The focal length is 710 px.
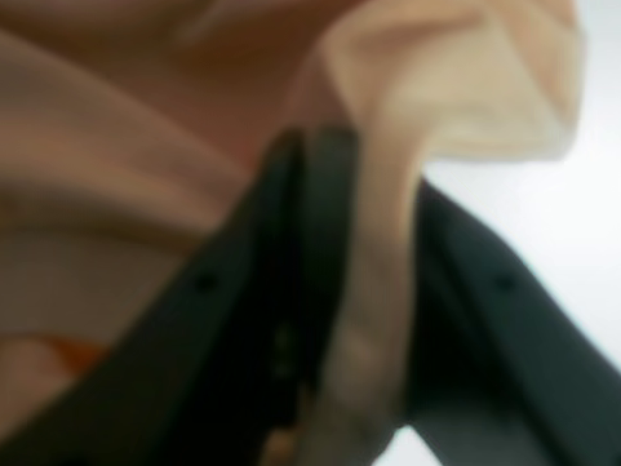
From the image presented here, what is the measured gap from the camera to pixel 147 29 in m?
0.149

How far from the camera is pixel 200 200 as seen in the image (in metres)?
0.153

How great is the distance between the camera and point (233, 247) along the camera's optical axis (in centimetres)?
9.2

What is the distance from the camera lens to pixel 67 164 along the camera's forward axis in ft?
0.506

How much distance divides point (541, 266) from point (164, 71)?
0.397 ft

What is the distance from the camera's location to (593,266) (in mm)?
206

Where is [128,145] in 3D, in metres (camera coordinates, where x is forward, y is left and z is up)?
(0.154, 0.038, 0.019)

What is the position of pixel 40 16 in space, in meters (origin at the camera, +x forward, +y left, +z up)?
(0.148, 0.055, 0.045)

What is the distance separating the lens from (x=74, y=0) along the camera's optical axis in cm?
14.7

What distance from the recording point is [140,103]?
15.3 cm

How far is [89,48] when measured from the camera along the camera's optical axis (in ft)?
0.496

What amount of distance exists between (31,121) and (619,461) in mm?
134

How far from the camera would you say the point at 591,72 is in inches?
7.47

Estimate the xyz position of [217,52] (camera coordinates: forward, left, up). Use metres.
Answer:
(0.148, 0.019, 0.038)
